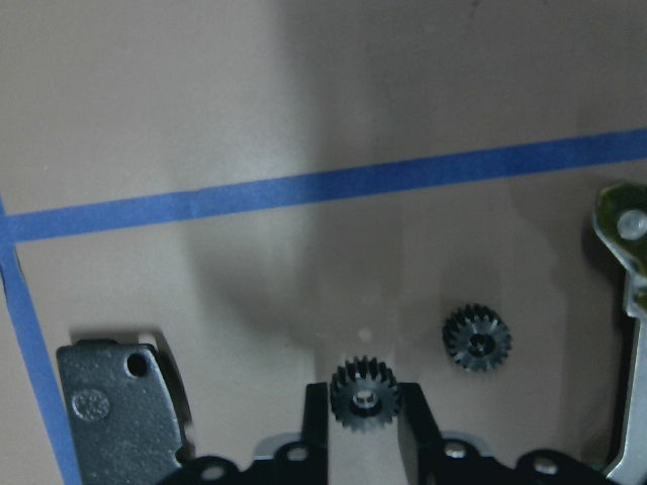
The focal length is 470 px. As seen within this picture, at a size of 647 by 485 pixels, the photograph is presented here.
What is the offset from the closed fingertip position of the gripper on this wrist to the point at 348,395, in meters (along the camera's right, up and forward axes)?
(-0.005, 0.009, -0.011)

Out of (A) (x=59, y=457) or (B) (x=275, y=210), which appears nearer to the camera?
(B) (x=275, y=210)

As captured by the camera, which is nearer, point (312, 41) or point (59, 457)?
point (312, 41)

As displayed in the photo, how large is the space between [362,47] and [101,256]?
4.48 inches

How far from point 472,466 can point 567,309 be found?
0.085m

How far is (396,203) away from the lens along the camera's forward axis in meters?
0.160

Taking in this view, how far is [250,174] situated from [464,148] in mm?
72

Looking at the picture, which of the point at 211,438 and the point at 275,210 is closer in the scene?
the point at 275,210

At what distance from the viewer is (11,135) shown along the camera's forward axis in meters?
0.157

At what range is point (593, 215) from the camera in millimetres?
146

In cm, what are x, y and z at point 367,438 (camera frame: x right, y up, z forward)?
(1.5, -7.7, 18.2)

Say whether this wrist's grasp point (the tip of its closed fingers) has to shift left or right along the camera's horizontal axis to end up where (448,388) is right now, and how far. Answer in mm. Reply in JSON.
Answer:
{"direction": "right", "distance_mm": 34}

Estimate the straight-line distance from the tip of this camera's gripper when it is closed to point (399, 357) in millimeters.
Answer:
25

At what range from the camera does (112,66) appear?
5.92 inches

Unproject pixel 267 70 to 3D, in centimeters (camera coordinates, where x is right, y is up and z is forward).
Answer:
(-1.9, 5.5, 14.9)

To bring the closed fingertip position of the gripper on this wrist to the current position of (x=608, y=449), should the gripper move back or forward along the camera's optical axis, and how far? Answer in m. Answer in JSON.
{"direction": "forward", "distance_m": 0.020}

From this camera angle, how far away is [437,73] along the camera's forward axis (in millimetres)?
149

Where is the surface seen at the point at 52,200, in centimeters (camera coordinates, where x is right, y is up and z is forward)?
(-9.5, 1.4, 16.1)

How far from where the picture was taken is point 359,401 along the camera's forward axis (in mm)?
154

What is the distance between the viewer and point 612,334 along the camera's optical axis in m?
0.170

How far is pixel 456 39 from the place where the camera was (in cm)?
14.7

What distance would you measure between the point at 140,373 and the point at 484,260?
0.131 metres

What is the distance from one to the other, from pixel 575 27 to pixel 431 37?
0.148 feet

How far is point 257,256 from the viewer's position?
0.164 metres

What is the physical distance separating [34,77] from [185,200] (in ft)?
0.203
